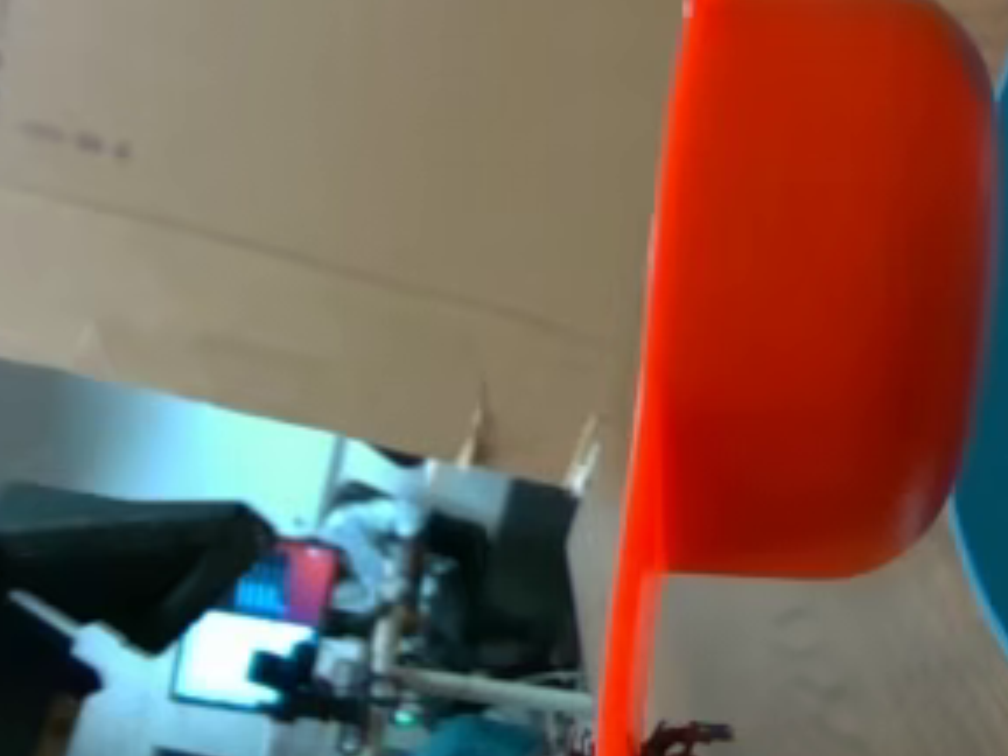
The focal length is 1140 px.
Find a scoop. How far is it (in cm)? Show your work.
Location: (831, 155)
Endpoints: (634, 446), (951, 482)
Size in pixels = √((951 - 634)² + (482 - 446)²) = 319 px
True size ≈ 2.8 cm
Distance = focal length × true size / size in pixels = 1140 × 2.8 / 319 = 10.0 cm
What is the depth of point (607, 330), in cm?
101.7
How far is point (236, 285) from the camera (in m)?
0.97
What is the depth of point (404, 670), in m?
3.75
